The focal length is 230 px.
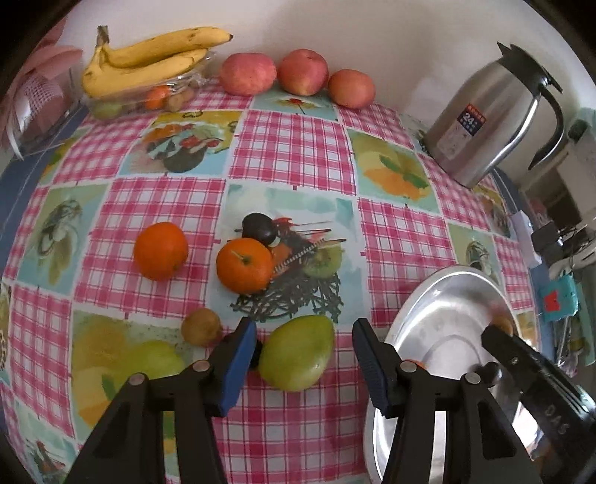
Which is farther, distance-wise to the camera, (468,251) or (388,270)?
(468,251)

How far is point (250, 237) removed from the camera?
0.518ft

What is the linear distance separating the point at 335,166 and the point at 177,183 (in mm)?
157

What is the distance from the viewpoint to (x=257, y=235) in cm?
15.8

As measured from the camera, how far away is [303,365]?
0.378 ft

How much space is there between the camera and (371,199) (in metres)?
0.218

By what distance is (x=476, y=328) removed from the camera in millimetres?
189

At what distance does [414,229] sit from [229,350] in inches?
8.32

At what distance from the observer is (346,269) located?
18.1cm

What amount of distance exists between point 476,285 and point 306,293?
0.571ft

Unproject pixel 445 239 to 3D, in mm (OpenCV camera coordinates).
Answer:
(167, -25, 227)

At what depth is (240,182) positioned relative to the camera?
0.189m

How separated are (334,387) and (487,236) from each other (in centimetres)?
30.4

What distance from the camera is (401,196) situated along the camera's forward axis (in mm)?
232

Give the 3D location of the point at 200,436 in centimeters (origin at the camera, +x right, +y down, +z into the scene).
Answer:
(-2.8, 4.8, 4.4)

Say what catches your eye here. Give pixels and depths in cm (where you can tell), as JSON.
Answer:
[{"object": "green mango", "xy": [297, 351], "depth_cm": 11.8}, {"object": "steel jug", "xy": [488, 122]}, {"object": "small brown fruit", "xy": [201, 327], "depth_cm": 12.3}, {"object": "dark plum", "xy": [259, 227], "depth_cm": 15.9}]

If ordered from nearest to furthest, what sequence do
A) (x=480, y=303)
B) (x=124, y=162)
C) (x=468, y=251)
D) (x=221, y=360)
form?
(x=221, y=360) → (x=124, y=162) → (x=480, y=303) → (x=468, y=251)
